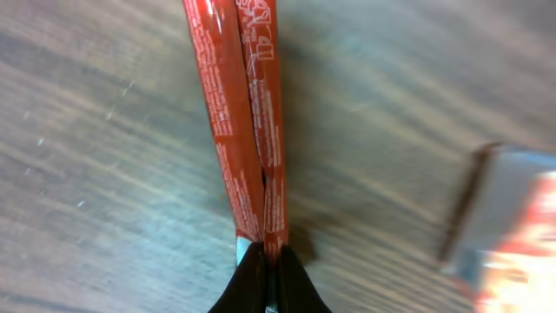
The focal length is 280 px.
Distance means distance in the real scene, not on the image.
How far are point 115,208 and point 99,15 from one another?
2.70 inches

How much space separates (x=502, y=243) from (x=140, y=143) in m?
0.122

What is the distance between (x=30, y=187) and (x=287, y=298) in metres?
0.109

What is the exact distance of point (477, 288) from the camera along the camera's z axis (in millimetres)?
90

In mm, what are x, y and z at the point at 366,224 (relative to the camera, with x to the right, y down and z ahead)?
(35, 26, 107)

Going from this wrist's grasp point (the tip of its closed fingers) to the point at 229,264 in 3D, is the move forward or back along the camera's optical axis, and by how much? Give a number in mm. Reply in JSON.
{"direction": "forward", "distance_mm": 19}

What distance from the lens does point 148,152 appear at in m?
0.102

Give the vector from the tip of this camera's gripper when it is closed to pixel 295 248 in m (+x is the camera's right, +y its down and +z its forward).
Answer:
(0.008, 0.002, 0.016)

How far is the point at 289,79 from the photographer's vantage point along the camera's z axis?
9.4 cm

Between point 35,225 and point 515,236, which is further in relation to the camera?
point 35,225

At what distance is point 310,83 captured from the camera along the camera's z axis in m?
0.094

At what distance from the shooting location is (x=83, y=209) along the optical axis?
0.109 metres

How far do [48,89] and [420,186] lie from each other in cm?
13.7

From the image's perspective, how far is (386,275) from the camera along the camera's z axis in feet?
0.369

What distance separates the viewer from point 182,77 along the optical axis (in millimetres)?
95

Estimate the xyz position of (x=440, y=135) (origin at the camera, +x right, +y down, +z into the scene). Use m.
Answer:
(0.058, -0.007, 0.097)

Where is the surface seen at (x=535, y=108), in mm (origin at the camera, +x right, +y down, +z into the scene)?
(88, -16, 94)

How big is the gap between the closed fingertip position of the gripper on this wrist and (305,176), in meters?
0.030

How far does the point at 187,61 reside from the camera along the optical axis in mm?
94

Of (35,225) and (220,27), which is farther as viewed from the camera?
(35,225)

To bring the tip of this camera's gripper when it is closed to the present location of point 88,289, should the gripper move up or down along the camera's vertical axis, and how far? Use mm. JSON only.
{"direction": "down", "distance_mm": 22}

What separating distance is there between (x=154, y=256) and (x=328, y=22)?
109mm

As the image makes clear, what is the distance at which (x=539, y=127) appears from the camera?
9.6 centimetres

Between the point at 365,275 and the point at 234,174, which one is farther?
the point at 365,275

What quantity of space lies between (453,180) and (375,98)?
0.139 feet
